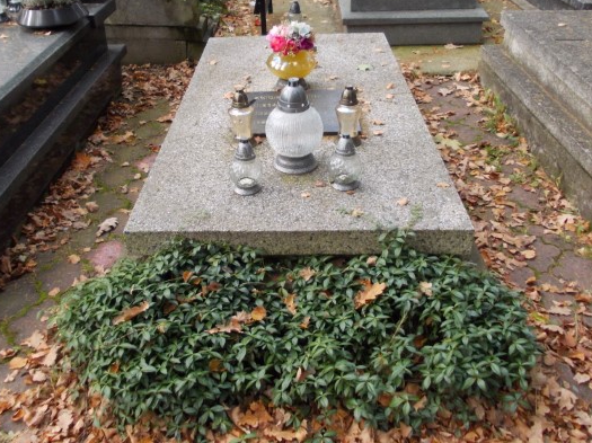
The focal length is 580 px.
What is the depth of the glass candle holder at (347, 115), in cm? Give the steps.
Edges: (353, 86), (354, 141)
Real size ≈ 20.1 cm
Apparent size = sqrt((354 - 353)^2 + (141 - 86)^2) = 55 px
Distance = focal length * real size / apparent size = 580 * 20.1 / 55 = 212.0 cm
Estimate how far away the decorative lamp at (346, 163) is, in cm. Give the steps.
Edges: (344, 134), (343, 191)
Real size ≈ 18.2 cm
Apparent size = sqrt((344 - 343)^2 + (191 - 134)^2) = 57 px
Distance = focal length * real size / apparent size = 580 * 18.2 / 57 = 185.2 cm
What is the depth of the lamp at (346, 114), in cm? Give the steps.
Edges: (354, 86), (355, 142)
Real size ≈ 20.4 cm
Apparent size = sqrt((355 - 354)^2 + (142 - 86)^2) = 56 px
Distance = focal length * real size / apparent size = 580 * 20.4 / 56 = 211.3 cm
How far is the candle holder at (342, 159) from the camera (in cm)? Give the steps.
Edges: (342, 134), (345, 191)
Real size ≈ 18.2 cm
Apparent size = sqrt((345 - 342)^2 + (191 - 134)^2) = 57 px
Distance = focal length * real size / apparent size = 580 * 18.2 / 57 = 185.2 cm
